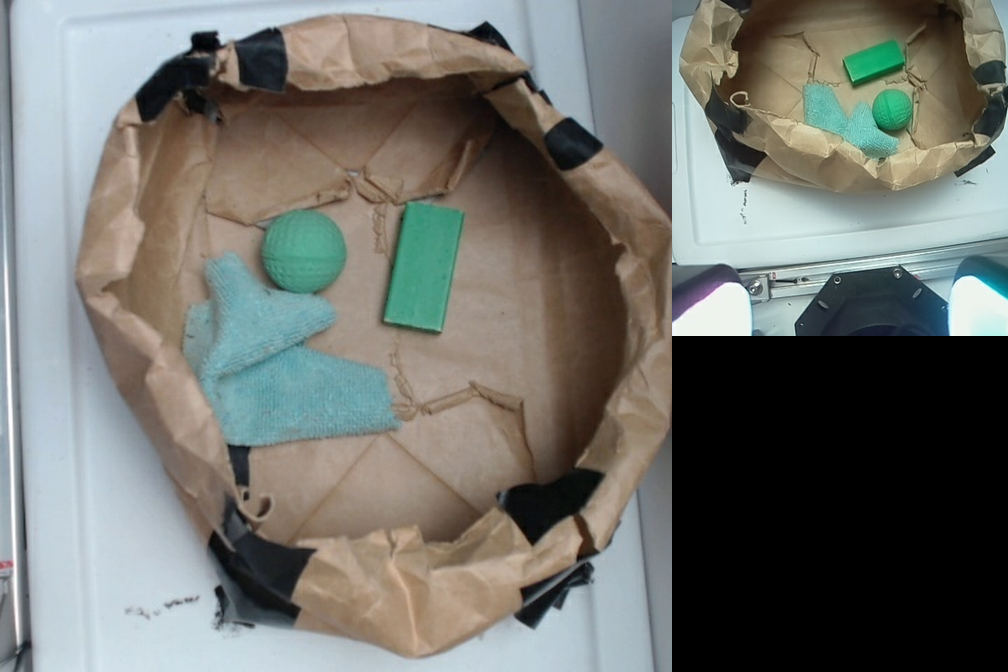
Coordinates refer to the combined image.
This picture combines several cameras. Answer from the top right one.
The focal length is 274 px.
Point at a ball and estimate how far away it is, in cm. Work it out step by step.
Pixel: (892, 109)
Edge pixels: (892, 89), (892, 131)
Span in the image = 131 - 89 = 42 px
Physical span ~ 4.1 cm
Depth = focal length * physical span / span in the image = 274 * 4.1 / 42 = 26.7 cm
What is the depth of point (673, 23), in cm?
30.3
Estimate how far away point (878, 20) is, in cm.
29.6
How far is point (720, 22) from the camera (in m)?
0.20
